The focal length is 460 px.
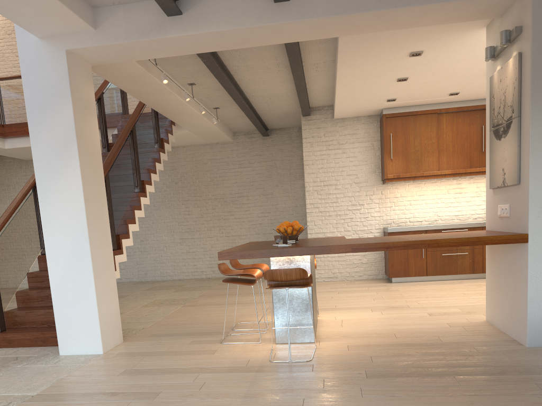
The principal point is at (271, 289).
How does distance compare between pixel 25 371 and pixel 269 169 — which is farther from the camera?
pixel 269 169

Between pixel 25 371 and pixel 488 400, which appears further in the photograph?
pixel 25 371

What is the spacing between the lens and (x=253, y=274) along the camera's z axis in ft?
14.7

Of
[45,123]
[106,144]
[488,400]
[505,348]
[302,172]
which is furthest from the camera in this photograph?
[302,172]

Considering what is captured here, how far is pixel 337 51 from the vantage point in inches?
186

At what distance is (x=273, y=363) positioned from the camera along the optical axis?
12.3ft

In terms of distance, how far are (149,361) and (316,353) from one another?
4.79ft

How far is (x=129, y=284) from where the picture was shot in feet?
33.0

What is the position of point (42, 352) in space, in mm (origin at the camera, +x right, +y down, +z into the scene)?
(-2298, 638, 4633)

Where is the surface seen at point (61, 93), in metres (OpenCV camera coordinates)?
(-1.85, -1.73, 4.07)

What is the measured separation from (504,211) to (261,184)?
249 inches

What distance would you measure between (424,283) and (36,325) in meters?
5.60

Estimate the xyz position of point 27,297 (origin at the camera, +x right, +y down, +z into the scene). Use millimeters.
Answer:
(-2824, 104, 5346)

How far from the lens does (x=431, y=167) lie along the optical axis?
743 cm

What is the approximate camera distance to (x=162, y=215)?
10.1 m

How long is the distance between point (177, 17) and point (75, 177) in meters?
1.63

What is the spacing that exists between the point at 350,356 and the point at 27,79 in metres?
3.72

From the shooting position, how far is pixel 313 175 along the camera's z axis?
26.5ft

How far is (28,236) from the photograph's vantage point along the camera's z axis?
5.55 metres

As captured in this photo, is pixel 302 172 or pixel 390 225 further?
pixel 302 172

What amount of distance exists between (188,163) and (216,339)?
6.22m

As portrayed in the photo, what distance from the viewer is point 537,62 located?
342 centimetres

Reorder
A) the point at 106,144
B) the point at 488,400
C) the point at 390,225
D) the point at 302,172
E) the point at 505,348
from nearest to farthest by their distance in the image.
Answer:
1. the point at 488,400
2. the point at 505,348
3. the point at 106,144
4. the point at 390,225
5. the point at 302,172
